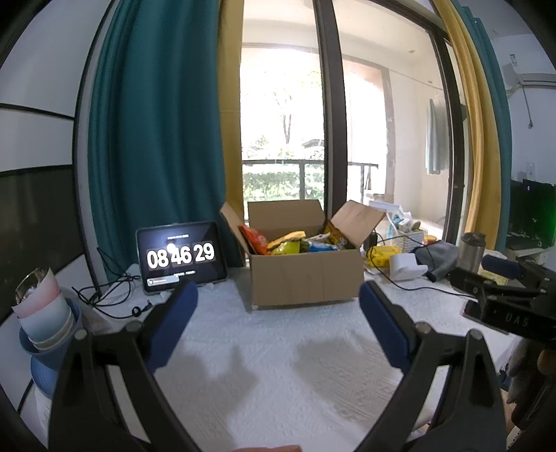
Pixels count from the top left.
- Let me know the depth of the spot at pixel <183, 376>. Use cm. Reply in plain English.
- Roughly 26.4 centimetres from the viewpoint.
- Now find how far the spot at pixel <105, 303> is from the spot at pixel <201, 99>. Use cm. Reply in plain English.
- Looks like 59.8 centimetres.
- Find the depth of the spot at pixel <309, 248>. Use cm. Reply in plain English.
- 50.6 centimetres from the camera.
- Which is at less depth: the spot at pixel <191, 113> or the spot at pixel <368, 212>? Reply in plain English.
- The nearer one is the spot at pixel <191, 113>.
